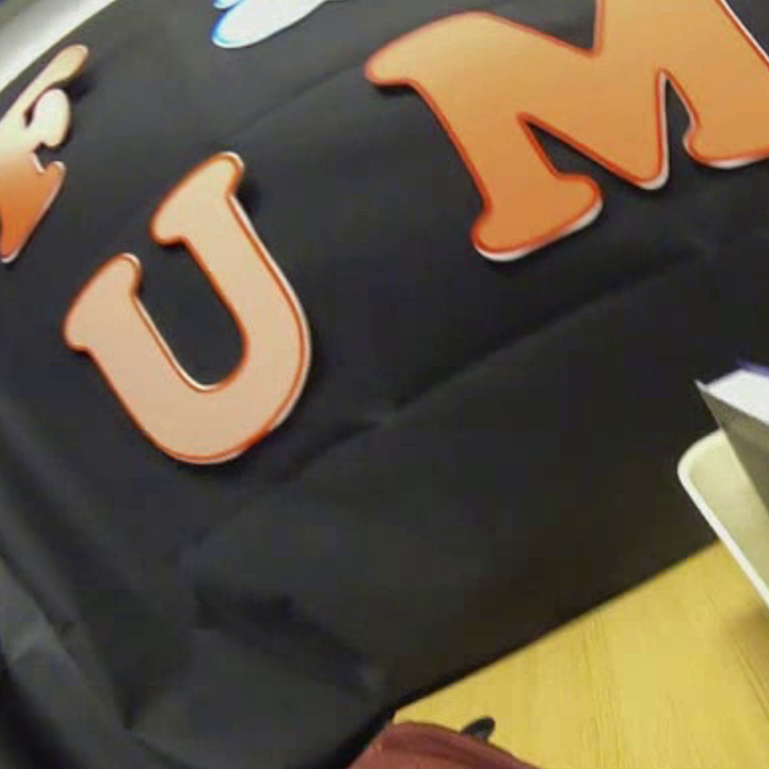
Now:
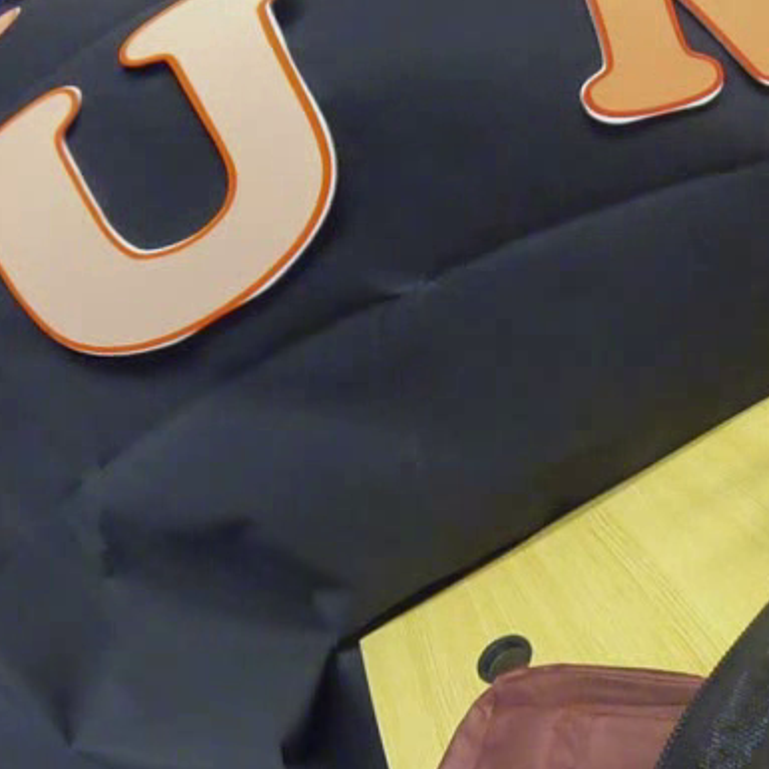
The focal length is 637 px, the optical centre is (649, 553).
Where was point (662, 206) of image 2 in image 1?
[585, 326]
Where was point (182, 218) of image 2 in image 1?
[220, 364]
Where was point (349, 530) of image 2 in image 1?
[370, 612]
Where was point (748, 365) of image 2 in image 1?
hidden
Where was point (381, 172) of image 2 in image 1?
[340, 326]
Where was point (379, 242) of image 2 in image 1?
[353, 382]
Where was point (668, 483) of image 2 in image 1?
[660, 585]
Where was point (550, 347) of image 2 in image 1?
[513, 462]
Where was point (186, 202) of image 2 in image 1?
[220, 352]
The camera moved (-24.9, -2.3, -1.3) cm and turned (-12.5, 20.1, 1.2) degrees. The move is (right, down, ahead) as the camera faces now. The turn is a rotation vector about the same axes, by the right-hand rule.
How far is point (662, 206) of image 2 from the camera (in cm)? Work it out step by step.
Same point in image 1: (585, 326)
Lens distortion: too large to triangulate
Depth ≈ 44.3 cm
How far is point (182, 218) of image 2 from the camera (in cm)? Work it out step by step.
Same point in image 1: (220, 364)
Lens distortion: too large to triangulate
Depth ≈ 28.1 cm
